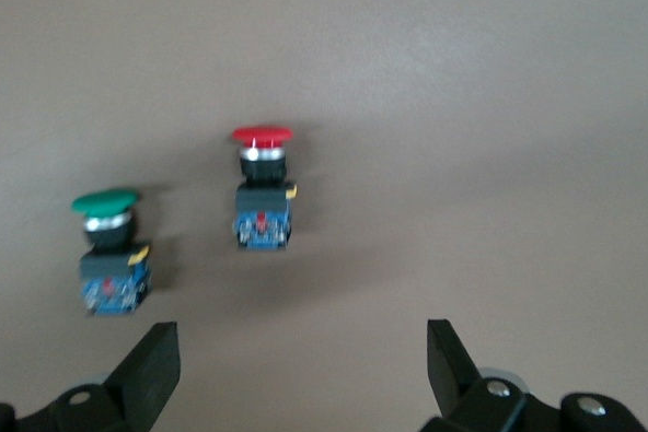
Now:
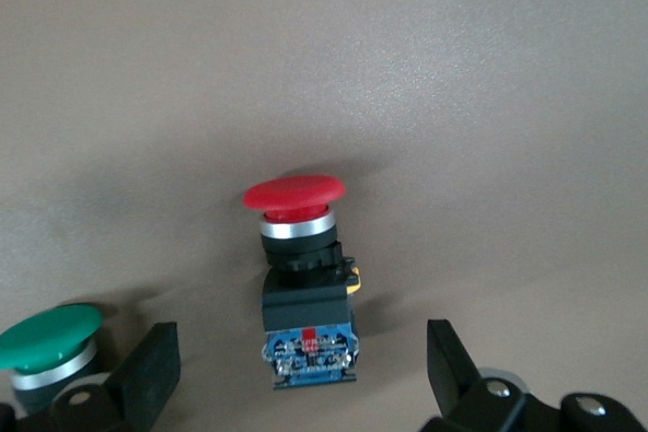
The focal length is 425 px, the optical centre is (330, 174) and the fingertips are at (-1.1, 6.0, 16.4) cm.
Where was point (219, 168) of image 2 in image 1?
[217, 115]
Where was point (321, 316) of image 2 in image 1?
[269, 207]
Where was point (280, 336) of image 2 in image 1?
[244, 217]
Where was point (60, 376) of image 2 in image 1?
[112, 226]
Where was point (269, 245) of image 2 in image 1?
[243, 164]
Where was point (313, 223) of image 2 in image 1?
[271, 153]
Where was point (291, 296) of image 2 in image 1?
[253, 194]
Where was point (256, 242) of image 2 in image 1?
[236, 163]
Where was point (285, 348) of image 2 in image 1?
[246, 225]
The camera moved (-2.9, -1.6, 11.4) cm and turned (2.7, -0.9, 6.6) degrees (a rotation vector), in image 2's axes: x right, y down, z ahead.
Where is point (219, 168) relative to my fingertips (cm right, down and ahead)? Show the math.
Same point in image 1: (217, 115)
Lens distortion: small
With the camera's turn undone = (217, 115) rotated by (-2.7, 0.9, -6.6) degrees = (220, 148)
Parallax in y = 148 - 168 = -20 px
Pixels from centre = 148 - 174 = -26 px
Depth = (focal length × move down - pixels from centre × move ahead) / parallax = (425 × (-1.6) - (-26) × 11.4) / (-20) = (-680 - (-296.4)) / (-20) = -383.6 / (-20) = 19.2 cm
Right of the camera = (x - centre x) × depth / focal length = (219 - 330) × 19.2 / 425 = -5.0 cm
Down from the camera = (y - centre y) × depth / focal length = (168 - 174) × 19.2 / 425 = -0.3 cm
From the fingertips = (right, down, depth) - fingertips = (-5.0, -0.3, 19.2) - (-1.1, 6.0, 16.4) = (-3.9, -6.3, 2.8) cm
Between the fingers? no
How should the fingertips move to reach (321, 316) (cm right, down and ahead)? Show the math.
Same point in image 1: (269, 207)
Lens distortion: small
With the camera's turn undone = (269, 207) rotated by (-2.7, 0.9, -6.6) degrees = (281, 234)
Parallax in y = 234 - 316 = -82 px
Pixels from centre = 234 - 174 = 60 px
Depth = (focal length × move down - pixels from centre × move ahead) / parallax = (425 × (-1.6) - 60 × 11.4) / (-82) = (-680 - 684) / (-82) = -1364 / (-82) = 16.6 cm
Right of the camera = (x - centre x) × depth / focal length = (321 - 330) × 16.6 / 425 = -0.4 cm
Down from the camera = (y - centre y) × depth / focal length = (316 - 174) × 16.6 / 425 = 5.5 cm
From the fingertips = (right, down, depth) - fingertips = (-0.4, 5.5, 16.6) - (-1.1, 6.0, 16.4) = (0.7, -0.5, 0.2) cm
Between the fingers? yes
